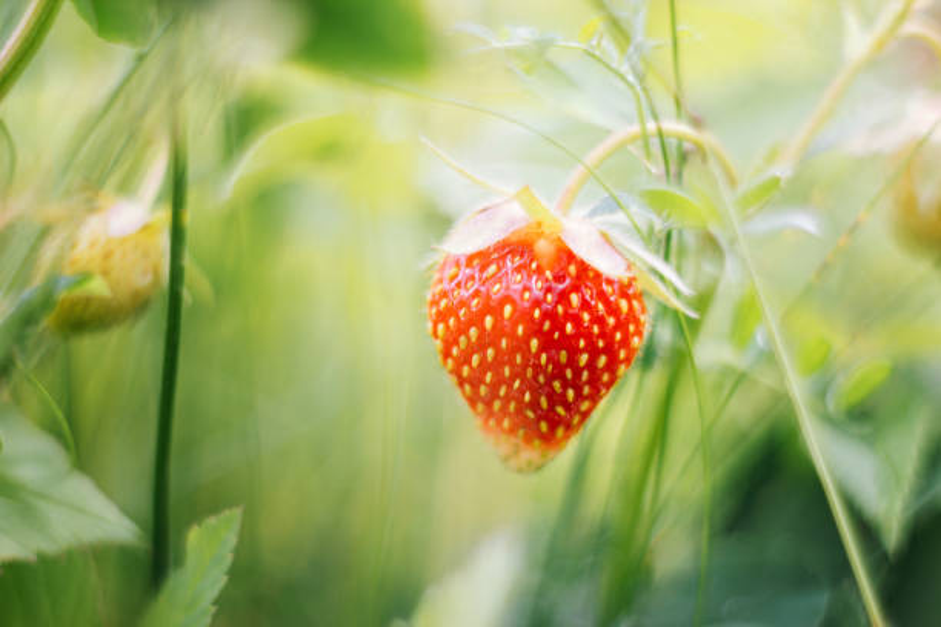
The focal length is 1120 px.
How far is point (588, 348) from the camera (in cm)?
10.2
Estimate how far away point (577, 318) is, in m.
0.102
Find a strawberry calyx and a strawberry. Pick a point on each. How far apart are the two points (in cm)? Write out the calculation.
Strawberry calyx: pixel (577, 235), depth ≈ 10.2 cm
Strawberry: pixel (532, 328), depth ≈ 10.1 cm
Difference in the image plane ≈ 0.9 cm
Depth difference = 10.2 - 10.1 = 0.1 cm
Distance = √(difference in the image plane² + depth difference²) = √(0.9² + 0.1²) = 0.9 cm
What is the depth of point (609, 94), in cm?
11.7
